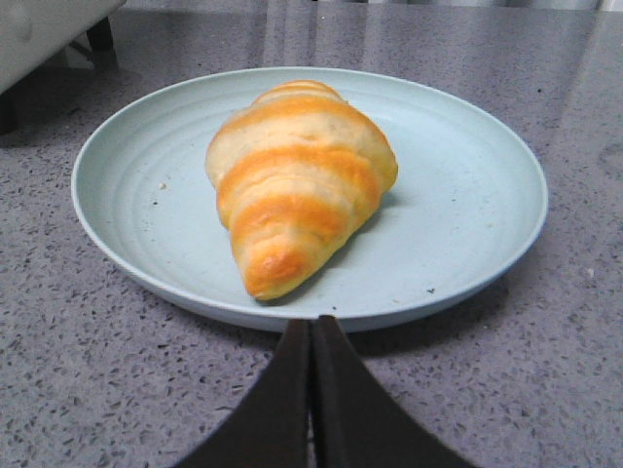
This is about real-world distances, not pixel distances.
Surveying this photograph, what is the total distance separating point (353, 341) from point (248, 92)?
182 millimetres

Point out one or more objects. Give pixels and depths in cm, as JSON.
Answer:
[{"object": "pale mint round plate", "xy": [468, 223], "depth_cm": 21.6}]

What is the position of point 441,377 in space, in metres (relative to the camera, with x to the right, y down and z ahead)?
(0.041, 0.050, 0.157)

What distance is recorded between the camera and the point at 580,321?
178mm

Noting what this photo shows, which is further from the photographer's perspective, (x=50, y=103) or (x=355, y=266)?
(x=50, y=103)

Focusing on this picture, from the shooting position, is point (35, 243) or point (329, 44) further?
point (329, 44)

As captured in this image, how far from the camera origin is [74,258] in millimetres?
196

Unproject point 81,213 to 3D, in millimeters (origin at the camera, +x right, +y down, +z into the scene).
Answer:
(-86, -4, 176)

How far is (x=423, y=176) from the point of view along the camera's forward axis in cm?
24.6

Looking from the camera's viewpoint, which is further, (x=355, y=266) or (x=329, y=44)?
(x=329, y=44)

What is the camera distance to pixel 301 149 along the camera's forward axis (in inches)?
7.36

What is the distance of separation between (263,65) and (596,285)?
282mm

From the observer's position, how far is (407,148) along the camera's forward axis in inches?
10.49

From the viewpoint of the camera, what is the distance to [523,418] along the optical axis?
0.147 metres

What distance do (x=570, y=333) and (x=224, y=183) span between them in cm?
14.2

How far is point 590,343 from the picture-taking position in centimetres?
17.0

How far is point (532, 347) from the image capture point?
0.551 ft

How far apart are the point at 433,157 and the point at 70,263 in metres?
0.183
